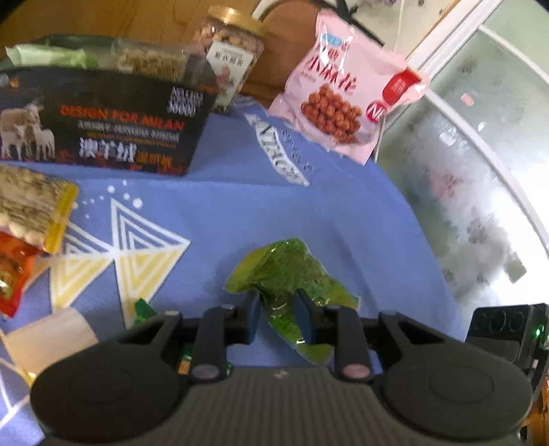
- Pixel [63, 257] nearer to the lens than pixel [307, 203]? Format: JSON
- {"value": true}
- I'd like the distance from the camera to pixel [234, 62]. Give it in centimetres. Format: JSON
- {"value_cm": 27.9}
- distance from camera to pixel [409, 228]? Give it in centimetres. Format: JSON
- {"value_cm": 42.5}
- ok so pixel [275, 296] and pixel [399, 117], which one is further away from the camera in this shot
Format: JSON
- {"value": "pixel [399, 117]"}
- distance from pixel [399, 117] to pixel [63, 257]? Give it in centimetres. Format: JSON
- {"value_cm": 70.9}
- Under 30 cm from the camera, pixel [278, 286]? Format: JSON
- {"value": true}
